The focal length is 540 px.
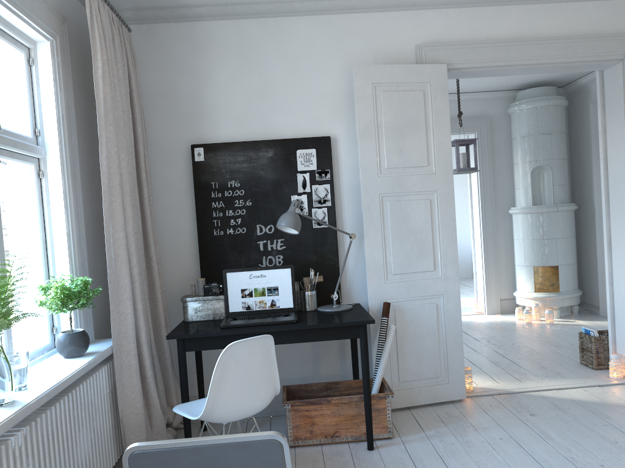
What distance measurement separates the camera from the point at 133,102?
3.39 meters

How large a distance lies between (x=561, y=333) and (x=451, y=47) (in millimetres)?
3380

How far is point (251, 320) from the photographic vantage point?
3168 mm

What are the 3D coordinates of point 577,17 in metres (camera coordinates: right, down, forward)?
(1.87, -1.60, 3.81)

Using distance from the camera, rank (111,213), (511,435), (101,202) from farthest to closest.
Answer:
(101,202) → (511,435) → (111,213)

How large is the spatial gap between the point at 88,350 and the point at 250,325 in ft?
2.80

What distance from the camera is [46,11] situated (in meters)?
2.72

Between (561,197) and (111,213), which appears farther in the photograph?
(561,197)

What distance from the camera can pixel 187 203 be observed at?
12.2ft

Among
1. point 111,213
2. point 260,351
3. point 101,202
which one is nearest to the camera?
point 260,351

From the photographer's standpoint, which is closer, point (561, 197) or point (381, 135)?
point (381, 135)

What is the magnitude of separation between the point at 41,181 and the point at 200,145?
1140 mm

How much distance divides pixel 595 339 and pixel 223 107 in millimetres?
3381

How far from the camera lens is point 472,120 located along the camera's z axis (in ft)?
22.3

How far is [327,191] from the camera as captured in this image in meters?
3.71

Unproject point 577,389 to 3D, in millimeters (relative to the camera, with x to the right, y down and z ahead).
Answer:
(1905, 1047, 3896)

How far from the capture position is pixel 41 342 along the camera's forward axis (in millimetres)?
2714

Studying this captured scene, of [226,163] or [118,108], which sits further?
[226,163]

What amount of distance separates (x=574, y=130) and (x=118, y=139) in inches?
230

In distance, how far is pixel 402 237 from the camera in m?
3.67

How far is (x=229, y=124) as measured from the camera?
3.72m

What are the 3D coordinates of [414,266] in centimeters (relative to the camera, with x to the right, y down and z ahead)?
(69, 15, 369)

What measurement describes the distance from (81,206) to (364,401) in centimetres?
193
